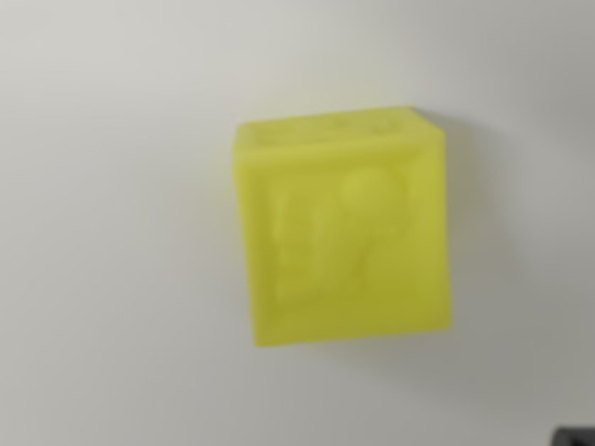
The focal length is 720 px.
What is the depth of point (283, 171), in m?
0.184
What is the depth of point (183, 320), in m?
0.249
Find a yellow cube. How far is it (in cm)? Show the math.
Position in the image: (341, 189)
Edges: (243, 236), (445, 214)
Size in the image = sqrt((445 - 243)^2 + (236 - 214)^2) = 203 px
Physical size ≈ 5.3 cm
Distance from the camera = focal length * physical size / size in the image = 720 * 5.3 / 203 = 18.8 cm
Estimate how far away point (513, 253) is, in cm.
24.1
